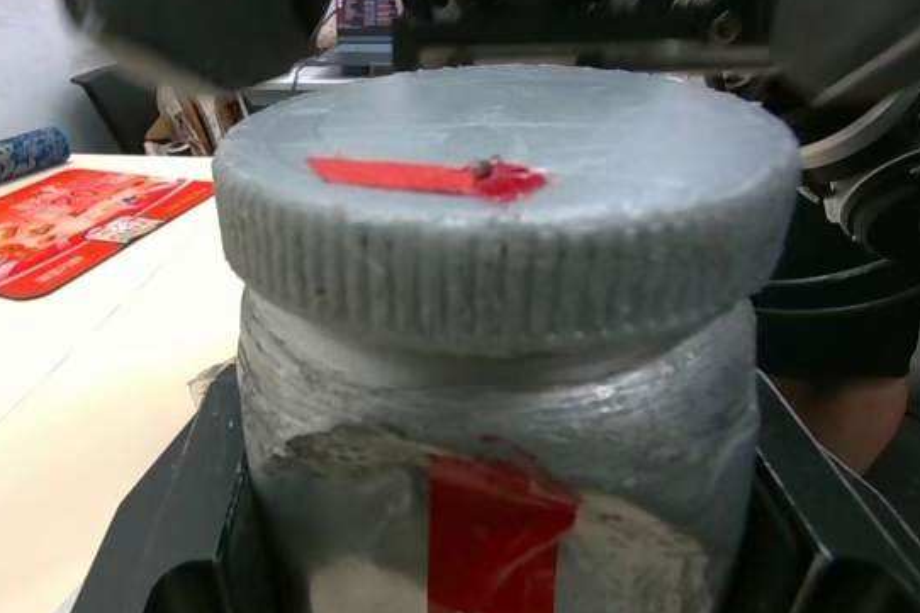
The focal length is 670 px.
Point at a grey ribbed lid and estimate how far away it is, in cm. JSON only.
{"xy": [521, 270], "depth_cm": 5.0}
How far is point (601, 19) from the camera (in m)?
0.121
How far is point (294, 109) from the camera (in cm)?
7.1
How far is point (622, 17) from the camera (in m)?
0.121
